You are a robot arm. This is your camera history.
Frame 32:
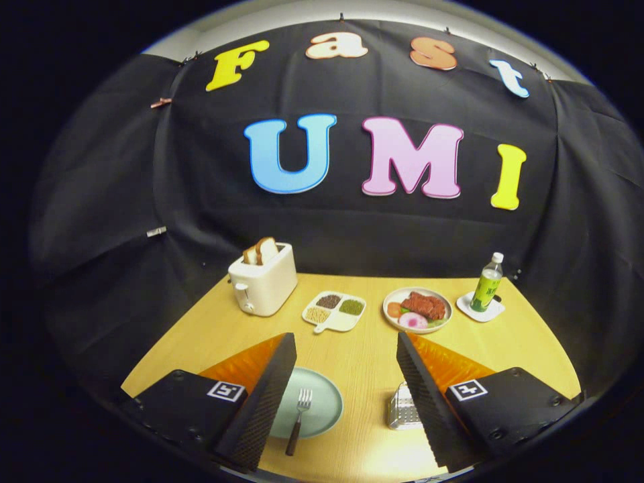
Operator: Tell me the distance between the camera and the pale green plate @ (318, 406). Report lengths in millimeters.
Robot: 294 millimetres
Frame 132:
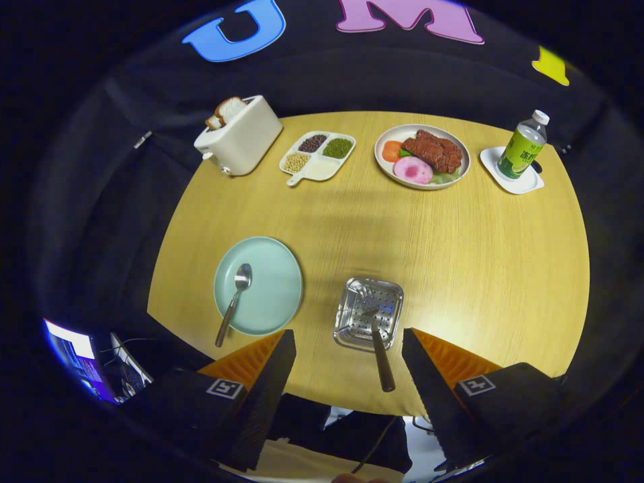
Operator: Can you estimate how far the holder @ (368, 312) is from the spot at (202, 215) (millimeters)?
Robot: 512 millimetres
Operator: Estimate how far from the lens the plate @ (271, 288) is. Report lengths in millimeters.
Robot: 393 millimetres
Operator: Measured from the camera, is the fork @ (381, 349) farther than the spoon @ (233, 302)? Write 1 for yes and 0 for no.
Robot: 0
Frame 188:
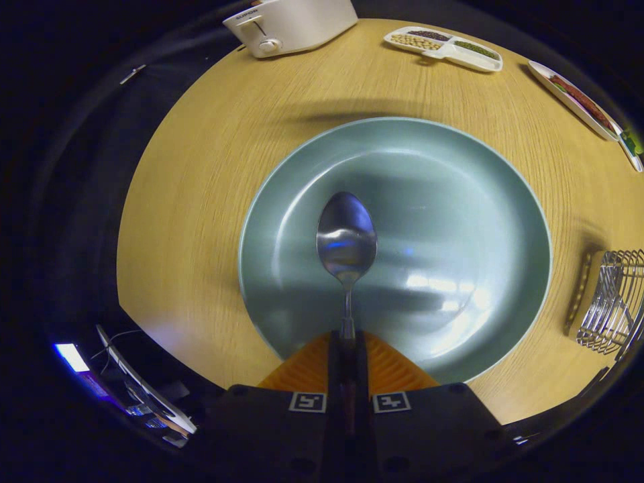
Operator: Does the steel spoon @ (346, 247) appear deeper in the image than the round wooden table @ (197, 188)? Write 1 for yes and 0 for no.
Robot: 0
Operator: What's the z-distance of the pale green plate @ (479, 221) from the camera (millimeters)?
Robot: 120 millimetres
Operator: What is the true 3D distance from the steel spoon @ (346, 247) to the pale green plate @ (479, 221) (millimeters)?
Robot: 93 millimetres
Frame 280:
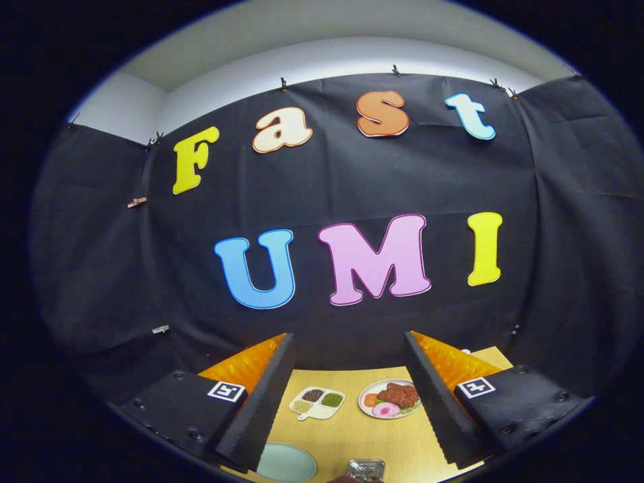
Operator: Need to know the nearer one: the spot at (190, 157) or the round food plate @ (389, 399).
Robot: the round food plate @ (389, 399)
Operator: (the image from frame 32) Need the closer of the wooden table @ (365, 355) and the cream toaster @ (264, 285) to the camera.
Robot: the wooden table
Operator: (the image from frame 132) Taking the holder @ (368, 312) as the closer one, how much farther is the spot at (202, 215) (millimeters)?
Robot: 240 millimetres
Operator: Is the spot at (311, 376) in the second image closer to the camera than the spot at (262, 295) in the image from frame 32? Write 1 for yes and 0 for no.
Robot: 1
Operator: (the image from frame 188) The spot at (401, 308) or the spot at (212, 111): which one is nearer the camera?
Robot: the spot at (401, 308)
